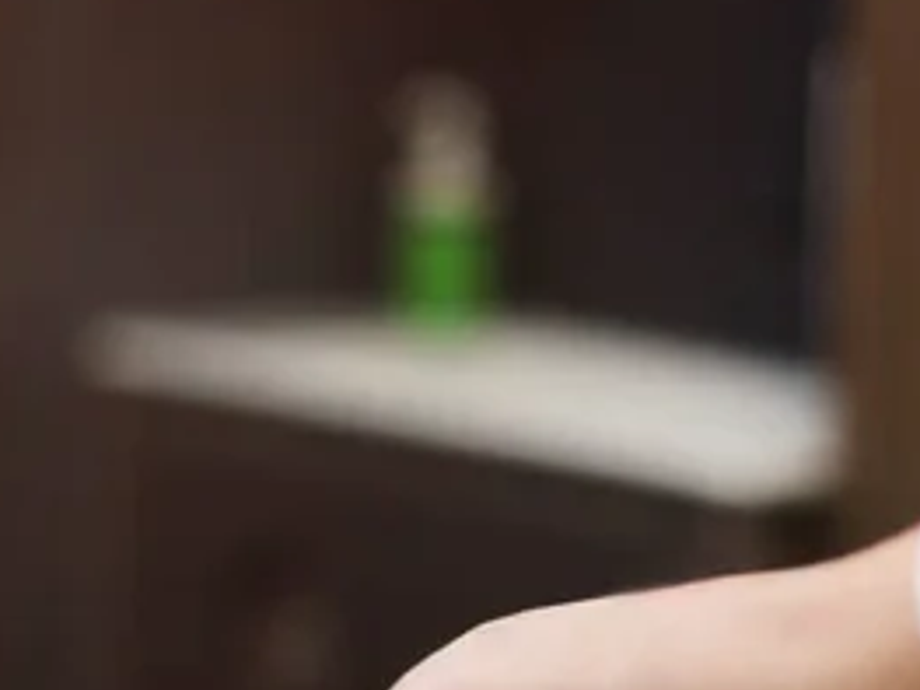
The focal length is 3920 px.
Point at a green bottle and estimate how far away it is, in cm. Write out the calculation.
Position in the image: (442, 208)
Endpoints: (442, 78), (442, 327)
Apparent span = 327 - 78 = 249 px
Physical span: about 18.0 cm
Depth = focal length * physical span / apparent span = 3920 * 18.0 / 249 = 283.4 cm
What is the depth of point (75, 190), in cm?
274.0
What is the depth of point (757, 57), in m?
2.92
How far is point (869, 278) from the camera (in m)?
2.44
